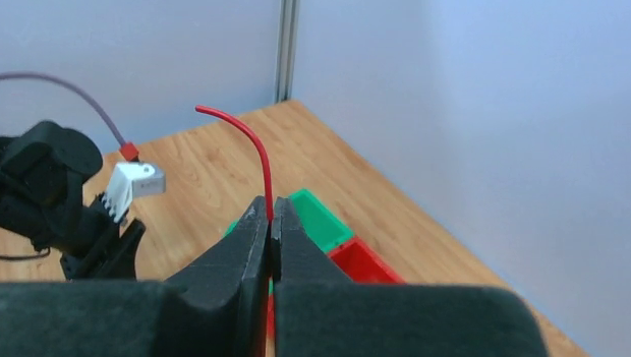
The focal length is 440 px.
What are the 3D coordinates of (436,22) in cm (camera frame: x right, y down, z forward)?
(18.6, -24.2, 67.2)

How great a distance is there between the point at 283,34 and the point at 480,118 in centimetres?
50.9

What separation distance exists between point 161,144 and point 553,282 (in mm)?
738

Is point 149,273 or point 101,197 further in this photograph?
point 149,273

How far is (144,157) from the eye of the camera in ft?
2.805

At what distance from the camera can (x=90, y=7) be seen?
0.711 m

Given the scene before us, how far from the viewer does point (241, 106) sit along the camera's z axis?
1045 mm

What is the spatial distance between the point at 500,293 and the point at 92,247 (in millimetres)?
511

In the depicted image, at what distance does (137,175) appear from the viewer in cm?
48.7

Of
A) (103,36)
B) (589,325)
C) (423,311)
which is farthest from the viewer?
(103,36)

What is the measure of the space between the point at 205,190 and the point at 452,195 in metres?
0.442

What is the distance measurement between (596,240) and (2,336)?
68.8 centimetres

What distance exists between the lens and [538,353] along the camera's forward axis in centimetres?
3.3

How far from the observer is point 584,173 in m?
0.575

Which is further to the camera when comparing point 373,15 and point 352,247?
point 373,15

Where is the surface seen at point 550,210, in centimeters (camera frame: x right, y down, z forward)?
(32.8, 4.3, 63.2)

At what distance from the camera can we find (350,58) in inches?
33.80

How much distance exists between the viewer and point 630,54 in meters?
0.490

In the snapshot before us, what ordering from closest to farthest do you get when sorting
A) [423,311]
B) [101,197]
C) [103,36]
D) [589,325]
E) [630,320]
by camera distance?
[423,311]
[101,197]
[630,320]
[589,325]
[103,36]

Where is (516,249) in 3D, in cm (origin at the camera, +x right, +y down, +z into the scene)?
(30.9, 10.9, 69.9)

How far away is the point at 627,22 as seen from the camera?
1.577 feet

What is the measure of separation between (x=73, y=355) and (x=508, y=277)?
78.8 cm

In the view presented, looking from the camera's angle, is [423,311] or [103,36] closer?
[423,311]
